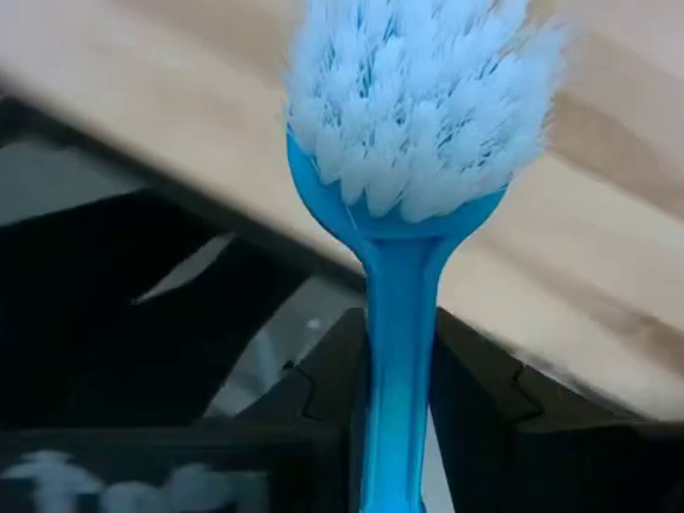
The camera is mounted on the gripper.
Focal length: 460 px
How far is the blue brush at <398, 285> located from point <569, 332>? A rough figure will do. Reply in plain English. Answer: The blue brush at <398, 285> and point <569, 332> sit about 175 millimeters from each other.
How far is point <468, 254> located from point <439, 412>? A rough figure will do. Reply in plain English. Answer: Point <468, 254> and point <439, 412> sit about 138 millimeters from each other.
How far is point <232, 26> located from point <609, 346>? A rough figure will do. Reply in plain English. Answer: Point <232, 26> and point <609, 346> sit about 226 millimeters from each other.
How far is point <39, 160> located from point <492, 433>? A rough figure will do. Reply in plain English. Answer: Point <39, 160> and point <492, 433> sit about 286 millimeters from each other.
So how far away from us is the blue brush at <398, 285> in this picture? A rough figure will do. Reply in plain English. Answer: The z-distance from the camera to the blue brush at <398, 285> is 84 millimeters.
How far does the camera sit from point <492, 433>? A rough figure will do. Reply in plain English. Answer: The estimated depth of point <492, 433> from the camera is 66 millimeters.
